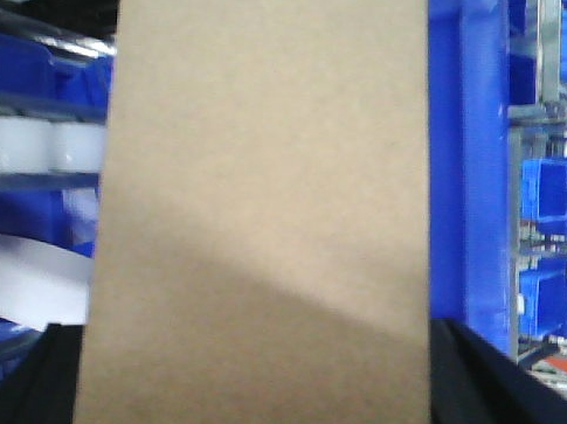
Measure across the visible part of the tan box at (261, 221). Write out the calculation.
Actual span ≈ 5.1 cm
Edges: (101, 221), (428, 221)
Apparent span = 428 − 101 = 327 px
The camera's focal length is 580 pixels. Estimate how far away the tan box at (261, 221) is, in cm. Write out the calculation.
Distance = focal length × actual span / apparent span = 580 × 5.1 / 327 = 9.0 cm
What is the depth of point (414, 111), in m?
0.090
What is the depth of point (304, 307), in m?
0.086
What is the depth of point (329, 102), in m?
0.089
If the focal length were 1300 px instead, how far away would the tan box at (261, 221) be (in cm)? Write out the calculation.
Distance = focal length × actual span / apparent span = 1300 × 5.1 / 327 = 20.3 cm
